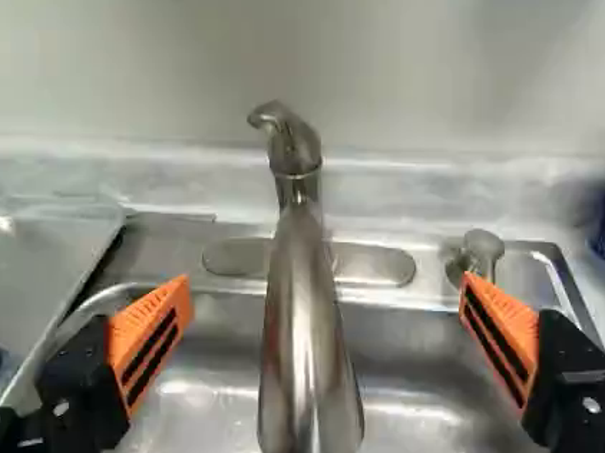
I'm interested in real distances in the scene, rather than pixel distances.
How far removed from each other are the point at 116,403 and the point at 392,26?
340 millimetres

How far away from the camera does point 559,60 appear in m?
0.30

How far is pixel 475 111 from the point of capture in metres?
0.36

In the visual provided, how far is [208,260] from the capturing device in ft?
1.43

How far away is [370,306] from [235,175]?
0.23 meters

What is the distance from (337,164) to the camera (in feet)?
1.35

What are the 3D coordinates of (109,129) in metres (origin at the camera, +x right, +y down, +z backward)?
(-0.249, -0.126, -0.450)

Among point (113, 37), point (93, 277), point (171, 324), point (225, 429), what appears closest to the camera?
point (171, 324)

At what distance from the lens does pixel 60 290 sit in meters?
0.43

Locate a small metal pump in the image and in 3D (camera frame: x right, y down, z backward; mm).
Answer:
(479, 251), at (186, 26, -351)

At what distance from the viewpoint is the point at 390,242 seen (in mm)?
434

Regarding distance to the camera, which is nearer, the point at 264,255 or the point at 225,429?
the point at 264,255

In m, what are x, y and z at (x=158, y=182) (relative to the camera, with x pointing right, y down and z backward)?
(-0.193, -0.060, -0.471)

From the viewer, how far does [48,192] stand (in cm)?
51.3

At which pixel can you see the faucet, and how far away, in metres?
[306,379], 0.156 metres

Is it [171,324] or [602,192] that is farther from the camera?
[602,192]

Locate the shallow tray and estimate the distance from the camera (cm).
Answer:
(27,254), 47.1 cm

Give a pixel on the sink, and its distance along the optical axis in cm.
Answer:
[396, 420], 48.9 cm

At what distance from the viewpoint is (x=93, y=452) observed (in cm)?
10.0

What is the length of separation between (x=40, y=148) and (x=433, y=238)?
1.743ft

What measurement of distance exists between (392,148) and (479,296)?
0.29 metres
